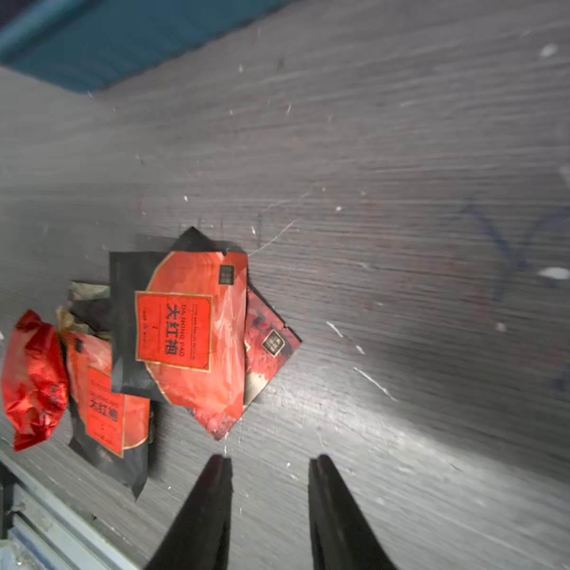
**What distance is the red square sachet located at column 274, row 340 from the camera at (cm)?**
about 16.1 cm

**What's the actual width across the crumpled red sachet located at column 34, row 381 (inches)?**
about 2.0 in

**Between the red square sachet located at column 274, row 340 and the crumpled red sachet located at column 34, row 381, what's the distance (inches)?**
about 7.1 in

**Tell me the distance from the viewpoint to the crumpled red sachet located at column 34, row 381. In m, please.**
about 0.221 m

